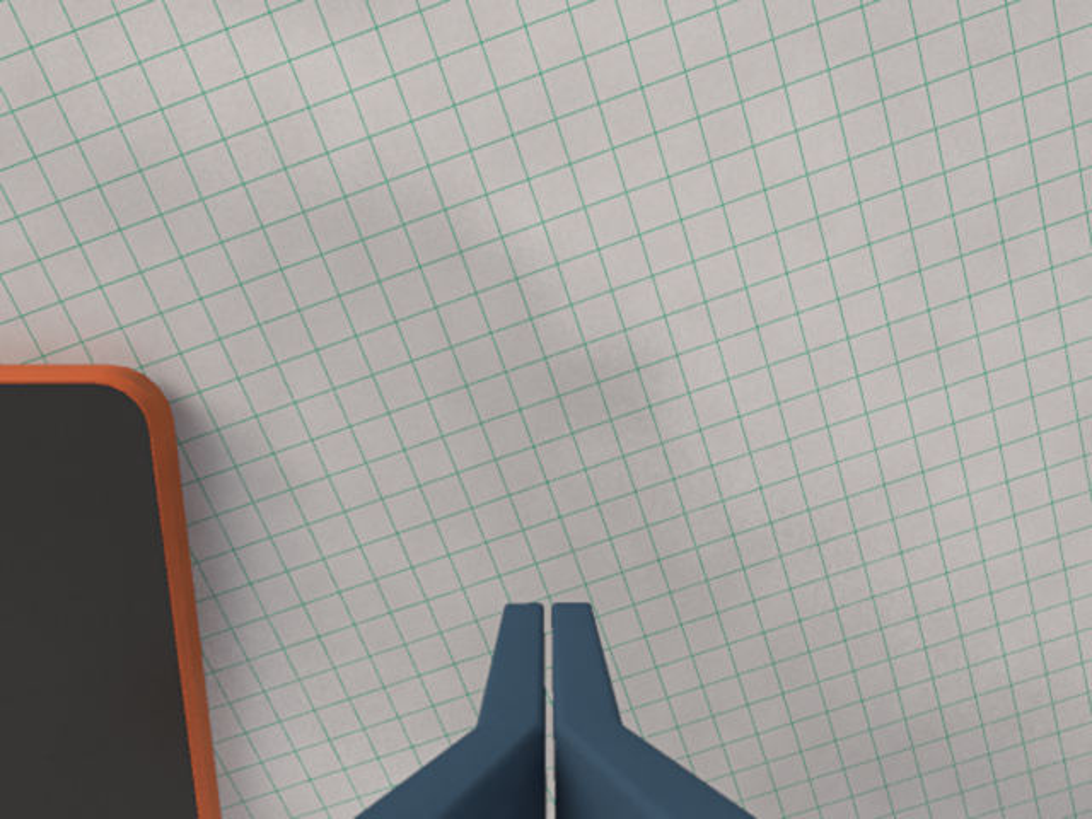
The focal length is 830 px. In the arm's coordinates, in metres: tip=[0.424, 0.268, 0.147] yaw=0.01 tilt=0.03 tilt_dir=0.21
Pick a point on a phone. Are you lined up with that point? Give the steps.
Phone: pixel (98, 604)
Spot straight below the gripper: (537, 505)
Offset right in the picture ≈ -0.087 m
Offset up in the picture ≈ -0.015 m
Picture right, in the arm's axes = (cos(yaw), sin(yaw)) = (cos(0.01), sin(0.01)) = (1.000, 0.010)
Picture up, in the arm's axes = (-sin(yaw), cos(yaw)) = (-0.010, 1.000)
Move = offset right * picture right + offset up * picture up = -0.087 * (1.000, 0.010) + (-0.015) * (-0.010, 1.000) = (-0.087, -0.016) m
Goal = tip + move = (0.424, 0.268) + (-0.087, -0.016) = (0.337, 0.252) m
Length of the move = sqrt((-0.087)^2 + (-0.016)^2) = 0.088 m
Lined up (within 0.02 m)? 0.088 >= 0.02, so no
